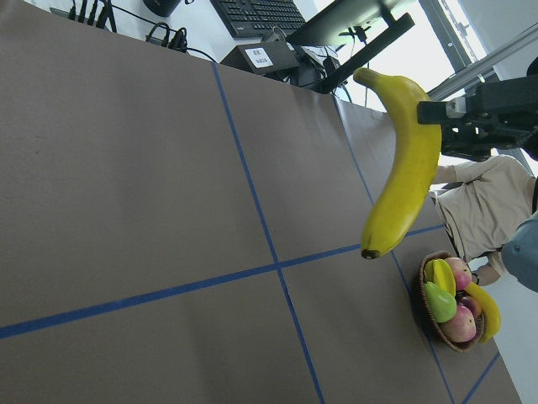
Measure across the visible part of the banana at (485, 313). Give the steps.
Actual span ≈ 12.6 cm
Edge pixels: (477, 285), (493, 336)
Span in pixels = sqrt((493 - 477)^2 + (336 - 285)^2) = 53 px
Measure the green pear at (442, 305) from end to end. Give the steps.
Actual span ≈ 7.7 cm
Edge pixels: (436, 284), (447, 320)
Span in pixels = sqrt((447 - 436)^2 + (320 - 284)^2) = 38 px
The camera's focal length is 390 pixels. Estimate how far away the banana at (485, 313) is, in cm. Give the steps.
Distance = focal length * actual span / span in pixels = 390 * 12.6 / 53 = 92.7 cm
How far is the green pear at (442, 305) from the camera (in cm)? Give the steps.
Distance = focal length * actual span / span in pixels = 390 * 7.7 / 38 = 79.0 cm
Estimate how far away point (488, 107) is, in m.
0.320
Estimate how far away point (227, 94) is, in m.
0.722
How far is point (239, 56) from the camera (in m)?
0.876
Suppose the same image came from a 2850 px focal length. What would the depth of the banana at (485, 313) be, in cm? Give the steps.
Distance = focal length * actual span / span in pixels = 2850 * 12.6 / 53 = 677.5 cm
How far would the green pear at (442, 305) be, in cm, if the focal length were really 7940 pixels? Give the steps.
Distance = focal length * actual span / span in pixels = 7940 * 7.7 / 38 = 1608.9 cm
